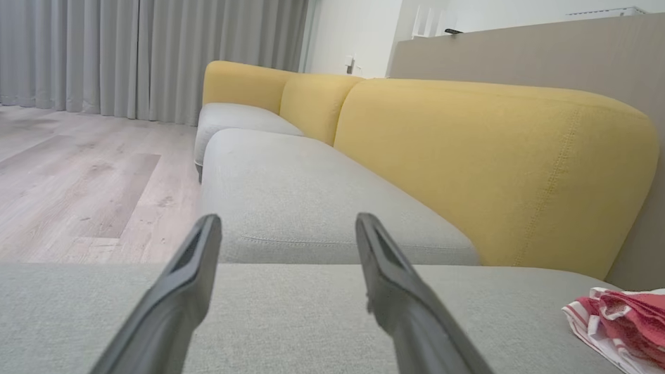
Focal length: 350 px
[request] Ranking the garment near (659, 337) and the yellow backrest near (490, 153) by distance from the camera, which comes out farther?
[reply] The yellow backrest is further.
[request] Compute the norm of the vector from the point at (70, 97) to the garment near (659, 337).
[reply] My estimate is 3.906m.
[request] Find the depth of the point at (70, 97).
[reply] It's roughly 2.923m from the lens.
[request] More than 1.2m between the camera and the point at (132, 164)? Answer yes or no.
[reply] yes
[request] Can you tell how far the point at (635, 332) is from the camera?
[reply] The depth is 0.357m.
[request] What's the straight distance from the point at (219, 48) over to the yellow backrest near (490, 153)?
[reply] roughly 3.164m
